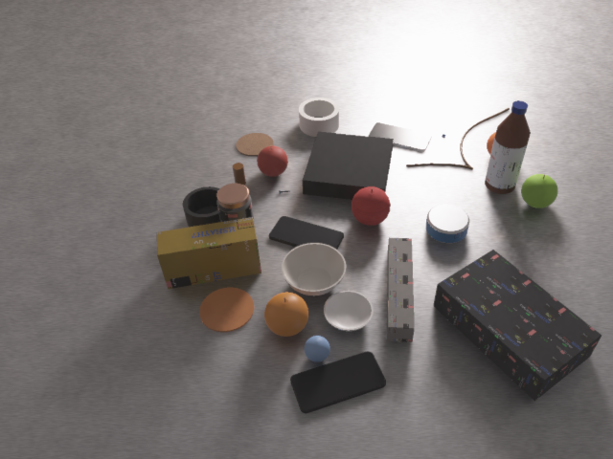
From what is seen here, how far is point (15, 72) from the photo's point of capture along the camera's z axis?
1694 millimetres

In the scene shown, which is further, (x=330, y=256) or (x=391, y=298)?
(x=330, y=256)

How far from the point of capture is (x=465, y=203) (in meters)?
1.247

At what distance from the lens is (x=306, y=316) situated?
3.276ft

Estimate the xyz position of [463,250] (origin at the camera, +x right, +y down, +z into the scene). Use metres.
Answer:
(0.309, 0.041, 1.152)

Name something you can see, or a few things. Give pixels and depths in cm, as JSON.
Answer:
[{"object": "can", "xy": [447, 223], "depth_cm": 115.7}, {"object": "box", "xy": [347, 164], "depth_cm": 128.7}, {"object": "phone", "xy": [304, 233], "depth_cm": 118.9}]

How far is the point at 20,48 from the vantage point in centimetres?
179.3

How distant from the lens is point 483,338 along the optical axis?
96.6 cm

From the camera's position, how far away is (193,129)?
4.824 feet

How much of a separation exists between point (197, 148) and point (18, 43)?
815mm

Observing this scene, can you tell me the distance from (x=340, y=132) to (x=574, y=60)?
2.458 ft

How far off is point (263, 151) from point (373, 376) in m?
0.572

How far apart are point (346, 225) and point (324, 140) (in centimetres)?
24.5

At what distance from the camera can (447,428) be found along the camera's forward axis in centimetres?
89.3

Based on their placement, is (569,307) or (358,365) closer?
(358,365)

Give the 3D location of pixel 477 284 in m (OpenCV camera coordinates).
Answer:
(0.295, 0.095, 1.009)

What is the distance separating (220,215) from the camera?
1130 mm
